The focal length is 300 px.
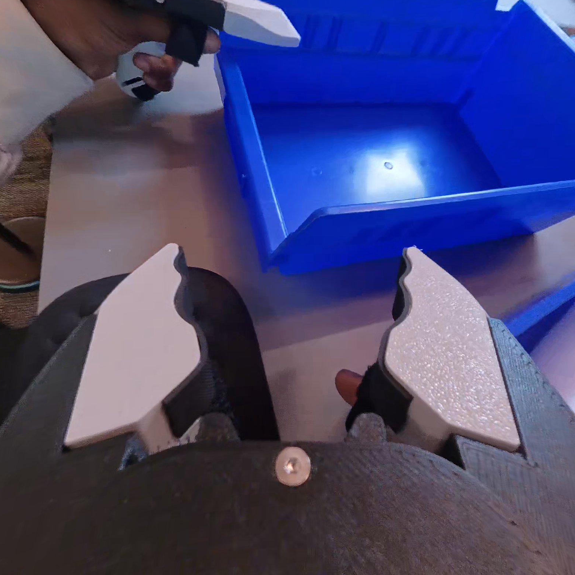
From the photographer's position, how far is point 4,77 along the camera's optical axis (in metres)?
0.180

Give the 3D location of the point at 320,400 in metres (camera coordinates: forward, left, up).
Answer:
(0.198, -0.022, -0.071)

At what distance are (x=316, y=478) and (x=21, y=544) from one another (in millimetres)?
45

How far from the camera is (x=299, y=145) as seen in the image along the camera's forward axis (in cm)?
26.8

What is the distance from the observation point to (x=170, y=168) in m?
0.236

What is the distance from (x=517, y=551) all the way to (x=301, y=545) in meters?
0.030

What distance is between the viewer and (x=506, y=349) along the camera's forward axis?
78 millimetres

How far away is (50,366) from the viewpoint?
0.242 ft

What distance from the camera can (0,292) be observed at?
0.868 meters

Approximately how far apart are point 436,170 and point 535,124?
98mm

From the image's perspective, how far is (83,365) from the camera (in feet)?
0.242

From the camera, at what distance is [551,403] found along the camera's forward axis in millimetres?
66

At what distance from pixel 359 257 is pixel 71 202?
21.2 cm

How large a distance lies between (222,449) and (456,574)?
0.122 feet

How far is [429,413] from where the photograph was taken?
64 millimetres

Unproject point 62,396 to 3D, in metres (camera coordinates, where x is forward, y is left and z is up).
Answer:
(0.067, 0.048, -0.023)

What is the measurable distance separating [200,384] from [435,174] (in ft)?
1.007

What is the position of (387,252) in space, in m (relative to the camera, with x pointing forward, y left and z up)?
(0.226, -0.077, 0.028)
